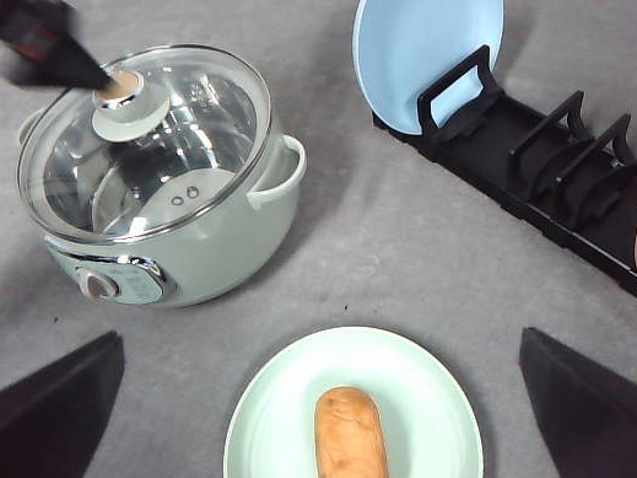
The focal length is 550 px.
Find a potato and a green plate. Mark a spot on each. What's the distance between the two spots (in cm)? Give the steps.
Potato: at (349, 431), depth ≈ 40.8 cm
Green plate: at (427, 419), depth ≈ 44.7 cm
Gap in the image plane ≈ 6.5 cm
Depth gap = 44.7 − 40.8 = 3.9 cm
Straight-line distance = √(gap in the image plane² + depth gap²) = √(6.5² + 3.9²) = 7.6 cm
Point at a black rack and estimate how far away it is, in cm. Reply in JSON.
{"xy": [577, 184], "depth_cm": 53.2}
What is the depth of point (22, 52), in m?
0.402
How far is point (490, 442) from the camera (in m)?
0.437
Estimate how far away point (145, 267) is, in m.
0.461
